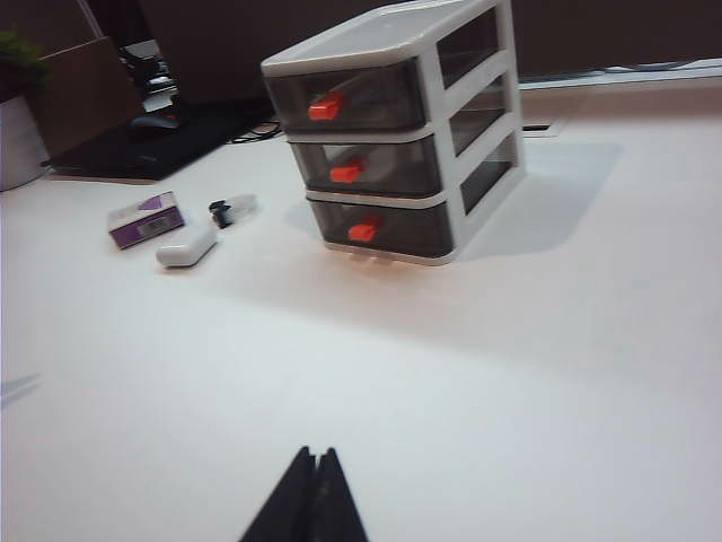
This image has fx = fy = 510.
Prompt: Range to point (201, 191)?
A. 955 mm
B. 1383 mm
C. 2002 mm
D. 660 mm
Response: D

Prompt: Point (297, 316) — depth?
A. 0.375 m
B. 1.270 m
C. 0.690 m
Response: A

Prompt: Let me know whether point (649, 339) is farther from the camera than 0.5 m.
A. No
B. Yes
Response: A

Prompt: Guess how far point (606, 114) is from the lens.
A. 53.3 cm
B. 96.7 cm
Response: A

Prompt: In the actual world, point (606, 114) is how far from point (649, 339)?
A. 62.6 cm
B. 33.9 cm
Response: B

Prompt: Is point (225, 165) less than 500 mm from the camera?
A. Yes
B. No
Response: B

